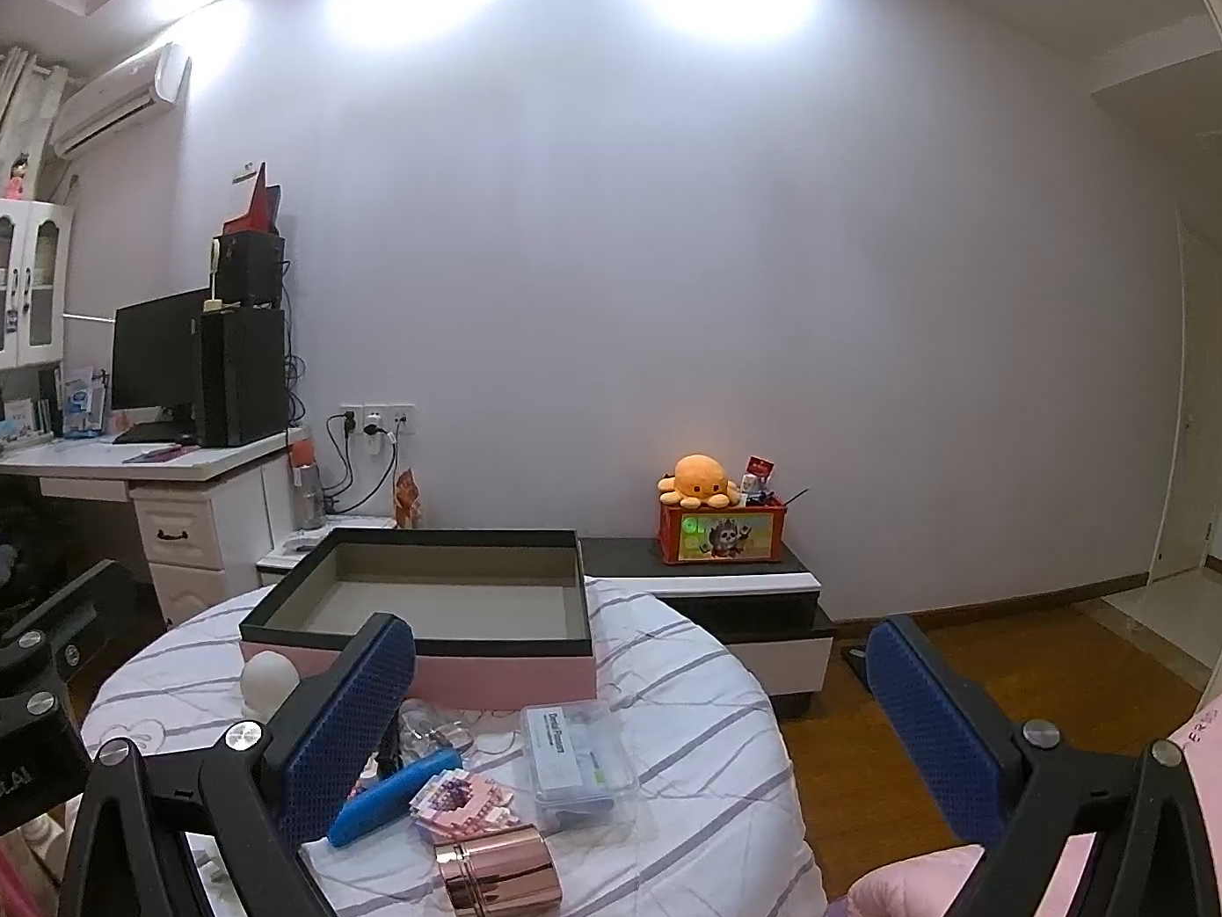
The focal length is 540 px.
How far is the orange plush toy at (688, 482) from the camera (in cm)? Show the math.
Physical size ≈ 19.3 cm
Edges: (658, 484), (730, 480)
Size in the image = sqrt((730 - 658)^2 + (484 - 480)^2) = 72 px
Distance = focal length * physical size / size in the image = 540 * 19.3 / 72 = 144.8 cm
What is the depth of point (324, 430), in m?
1.460
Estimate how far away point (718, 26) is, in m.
1.293
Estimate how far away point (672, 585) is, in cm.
130.0
